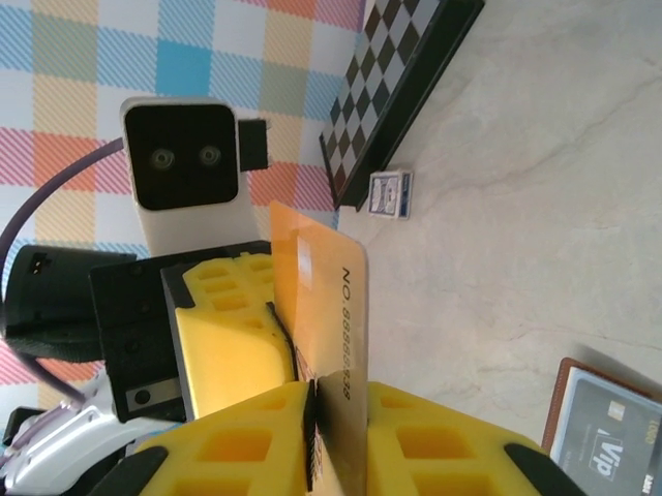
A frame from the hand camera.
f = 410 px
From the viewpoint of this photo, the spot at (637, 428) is 0.263 m away.
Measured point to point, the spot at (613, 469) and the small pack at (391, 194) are 0.377 m apart.
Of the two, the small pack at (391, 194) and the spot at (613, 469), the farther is the small pack at (391, 194).
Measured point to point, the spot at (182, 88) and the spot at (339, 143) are 0.286 m apart.
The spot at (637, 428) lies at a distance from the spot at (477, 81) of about 0.345 m.
